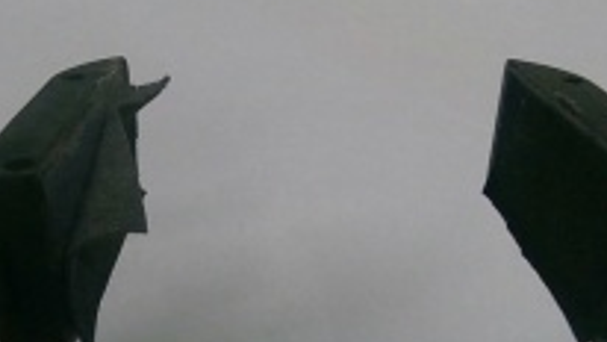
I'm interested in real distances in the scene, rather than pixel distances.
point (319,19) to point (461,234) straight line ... 9.6cm
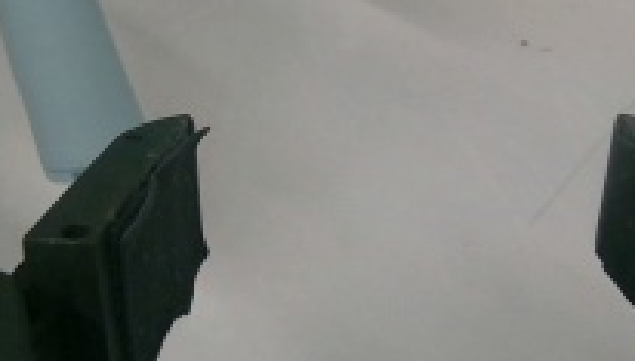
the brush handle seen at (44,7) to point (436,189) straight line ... 13.2cm
